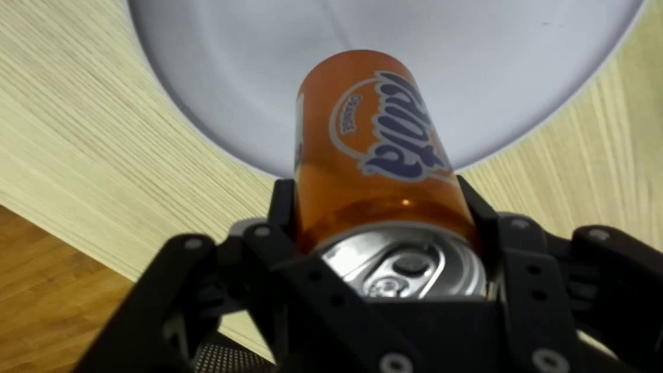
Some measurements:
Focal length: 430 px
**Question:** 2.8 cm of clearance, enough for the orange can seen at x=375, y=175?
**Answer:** No

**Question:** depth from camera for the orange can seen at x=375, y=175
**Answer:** 13.0 cm

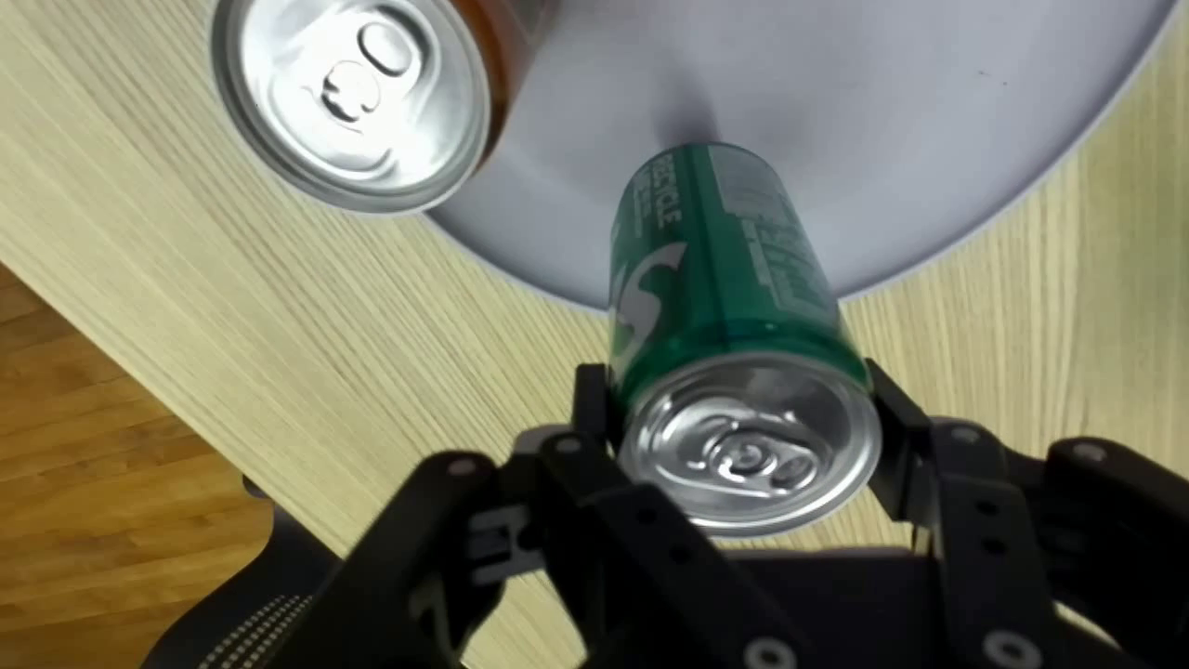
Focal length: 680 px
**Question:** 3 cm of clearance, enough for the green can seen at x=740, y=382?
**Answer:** No

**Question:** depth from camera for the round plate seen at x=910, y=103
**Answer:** 23.0 cm

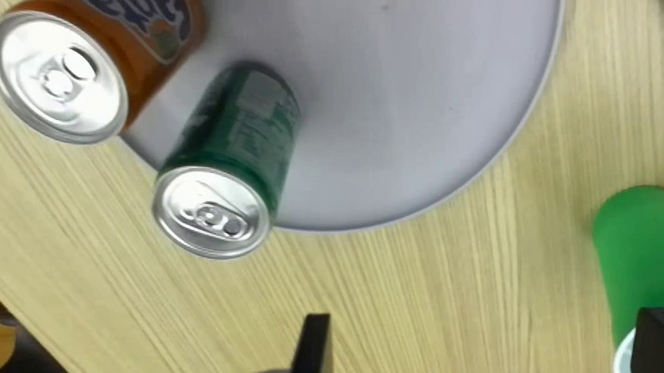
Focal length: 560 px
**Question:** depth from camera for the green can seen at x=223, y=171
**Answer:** 24.2 cm

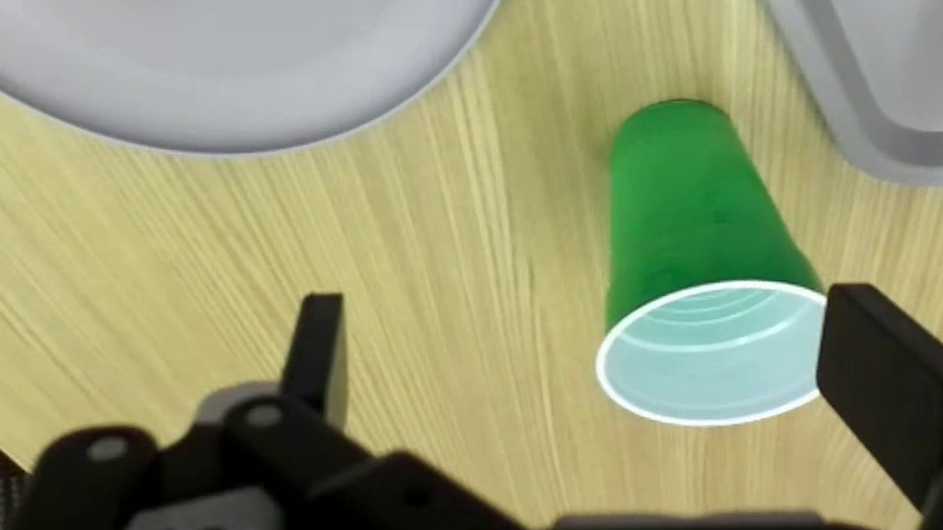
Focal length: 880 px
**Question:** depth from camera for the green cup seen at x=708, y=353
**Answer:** 37.5 cm

